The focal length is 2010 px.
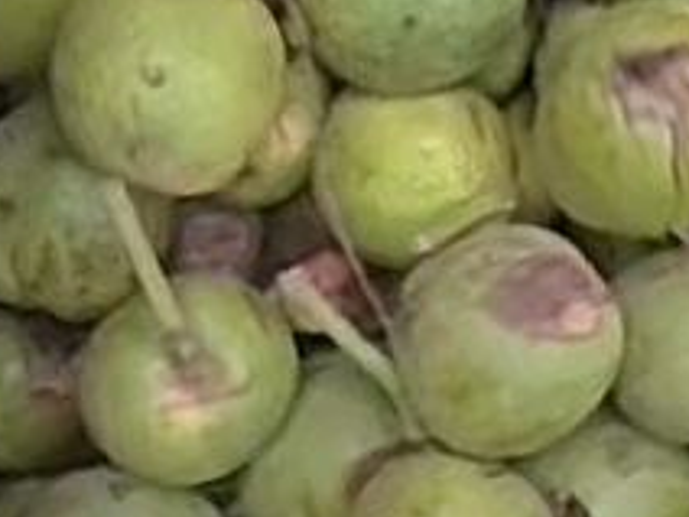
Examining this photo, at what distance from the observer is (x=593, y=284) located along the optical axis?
0.410 metres

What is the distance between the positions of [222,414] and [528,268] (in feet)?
0.229

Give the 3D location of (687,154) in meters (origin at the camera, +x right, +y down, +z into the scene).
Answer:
(0.068, -0.021, 0.395)

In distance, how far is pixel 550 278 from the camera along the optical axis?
1.335 feet

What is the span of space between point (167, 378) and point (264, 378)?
0.068 ft

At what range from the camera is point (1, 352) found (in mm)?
464

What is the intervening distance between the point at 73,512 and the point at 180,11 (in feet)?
0.365

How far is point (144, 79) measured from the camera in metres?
0.396

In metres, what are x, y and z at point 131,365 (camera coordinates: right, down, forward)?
(-0.043, 0.022, 0.421)

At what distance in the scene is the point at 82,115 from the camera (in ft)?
1.330

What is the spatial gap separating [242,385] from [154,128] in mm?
58

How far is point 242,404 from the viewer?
421mm

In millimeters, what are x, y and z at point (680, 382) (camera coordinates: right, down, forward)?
(71, 26, 419)

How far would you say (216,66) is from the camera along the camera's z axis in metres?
0.403

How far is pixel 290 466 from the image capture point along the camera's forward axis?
1.459ft

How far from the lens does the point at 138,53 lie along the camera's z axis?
0.396 meters
